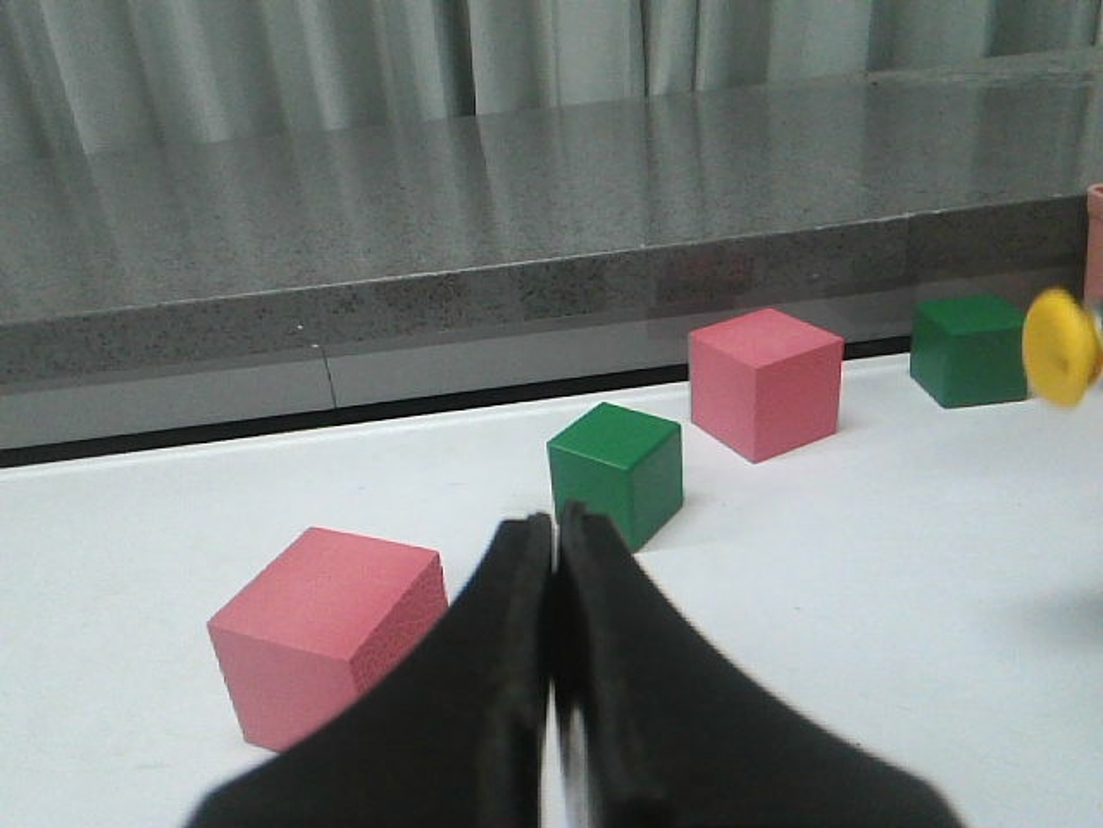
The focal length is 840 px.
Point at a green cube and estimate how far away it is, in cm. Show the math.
Location: (614, 461)
Edges: (548, 455), (681, 493)
Size in the image = sqrt((681 - 548)**2 + (493 - 455)**2) = 138 px
True size ~ 7.1 cm
Depth = focal length * true size / size in the image = 840 * 7.1 / 138 = 43.2 cm
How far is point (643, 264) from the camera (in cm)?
52.2
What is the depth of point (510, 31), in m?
1.078
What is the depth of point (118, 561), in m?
0.446
